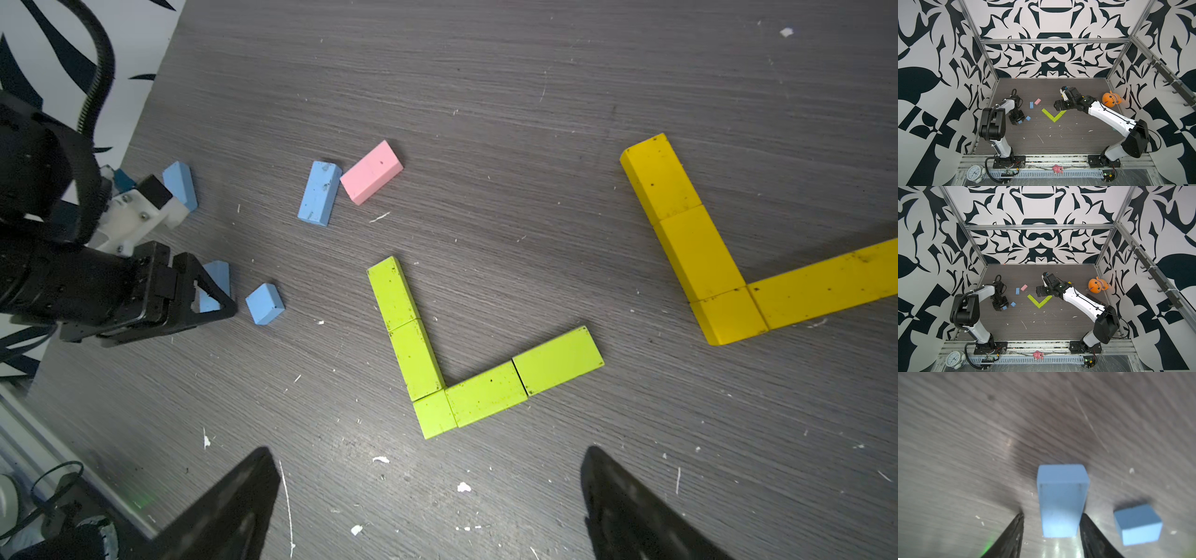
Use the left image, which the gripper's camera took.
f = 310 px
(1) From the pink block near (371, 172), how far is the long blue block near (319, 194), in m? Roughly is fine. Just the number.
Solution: 0.06
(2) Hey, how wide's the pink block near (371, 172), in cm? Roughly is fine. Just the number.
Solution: 3
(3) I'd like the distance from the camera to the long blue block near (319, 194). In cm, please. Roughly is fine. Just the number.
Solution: 33
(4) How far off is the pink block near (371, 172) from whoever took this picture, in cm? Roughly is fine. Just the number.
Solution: 31
